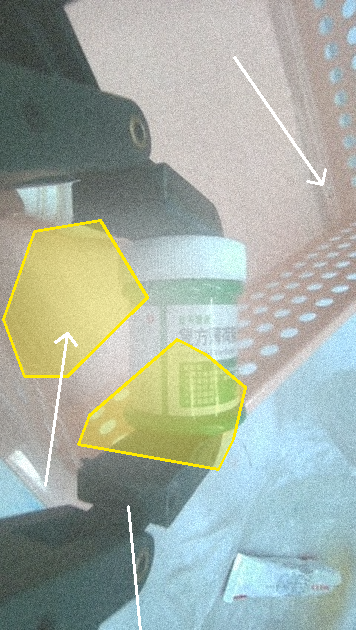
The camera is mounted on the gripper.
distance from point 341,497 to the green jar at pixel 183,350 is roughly 323 millimeters
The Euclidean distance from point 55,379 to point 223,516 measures 167 millimeters.
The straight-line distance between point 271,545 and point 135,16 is 379 millimeters.
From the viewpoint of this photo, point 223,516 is 237 millimeters away.
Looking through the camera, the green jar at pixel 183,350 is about 84 millimeters away.
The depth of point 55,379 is 165 millimeters.
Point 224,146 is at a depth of 210 millimeters.
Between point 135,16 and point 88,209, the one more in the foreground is point 88,209.
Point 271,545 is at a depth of 266 millimeters.
